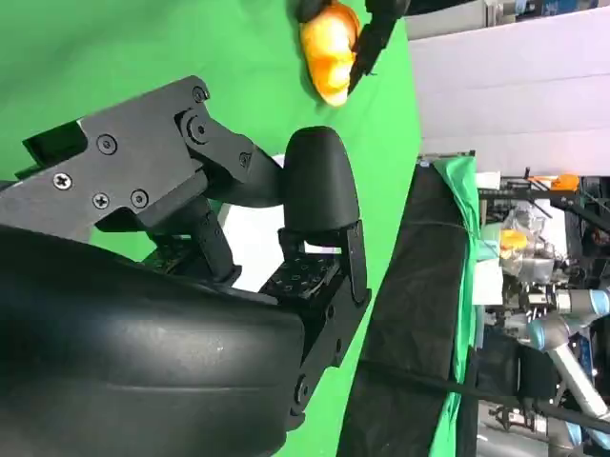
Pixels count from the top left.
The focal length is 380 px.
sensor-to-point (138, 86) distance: 23.5 centimetres
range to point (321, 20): 38.9 centimetres
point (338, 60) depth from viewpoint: 40.4 centimetres
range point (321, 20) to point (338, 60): 4.3 centimetres
